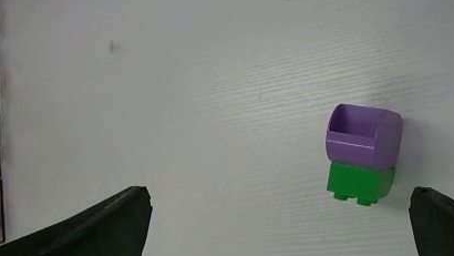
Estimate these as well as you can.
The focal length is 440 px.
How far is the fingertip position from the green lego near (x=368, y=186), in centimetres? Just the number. 13.3
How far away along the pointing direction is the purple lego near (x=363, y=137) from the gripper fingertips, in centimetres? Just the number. 8.5
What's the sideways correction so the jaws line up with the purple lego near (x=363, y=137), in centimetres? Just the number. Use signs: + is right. 5.0
